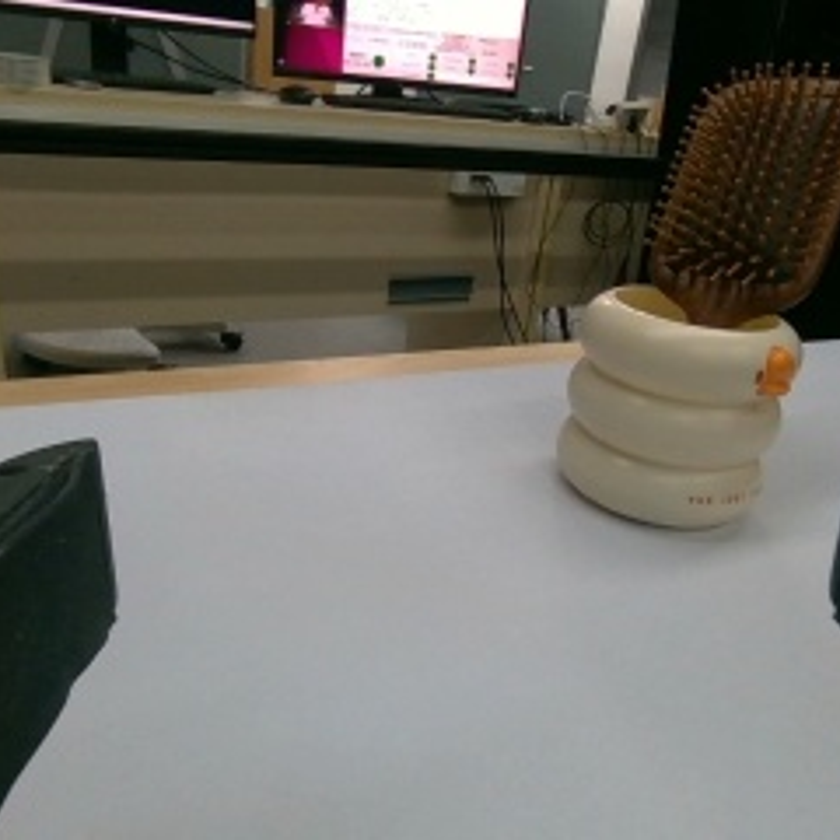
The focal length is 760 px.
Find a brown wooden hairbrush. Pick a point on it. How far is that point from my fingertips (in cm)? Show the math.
Where the fingertips would meet: at (454, 470), depth ≈ 11.4 cm
Brown wooden hairbrush: at (778, 131), depth ≈ 35.9 cm
Ahead = object depth - fingertip depth = 35.9 - 11.4 = 24.5 cm
Right of the fingertips ≈ 17.5 cm
Down from the fingertips ≈ -14.5 cm
Straight-line distance = sqrt(ahead^2 + right^2 + down^2) = sqrt(24.5^2 + 17.5^2 + (-14.5)^2) = 33.4 cm
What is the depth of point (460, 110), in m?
1.792
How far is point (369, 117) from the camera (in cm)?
148.0
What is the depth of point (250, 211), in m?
1.466
